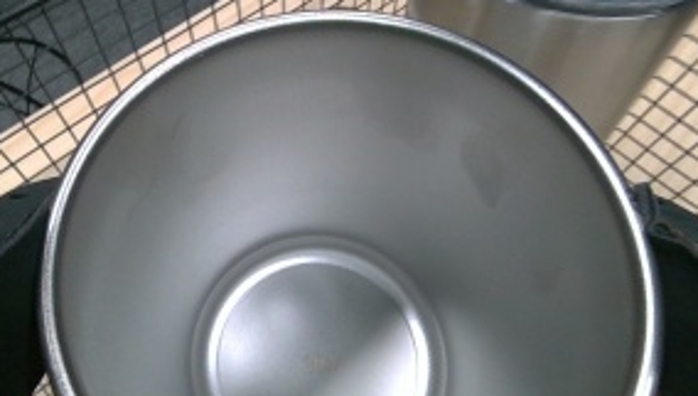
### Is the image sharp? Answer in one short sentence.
No, the image is somewhat soft and lacks fine detail.

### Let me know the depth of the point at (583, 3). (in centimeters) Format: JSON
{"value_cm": 14.8}

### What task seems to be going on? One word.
Grasping

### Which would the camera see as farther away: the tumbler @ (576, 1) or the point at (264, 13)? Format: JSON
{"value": "point at (264, 13)"}

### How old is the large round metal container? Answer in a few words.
Can't tell from the photo

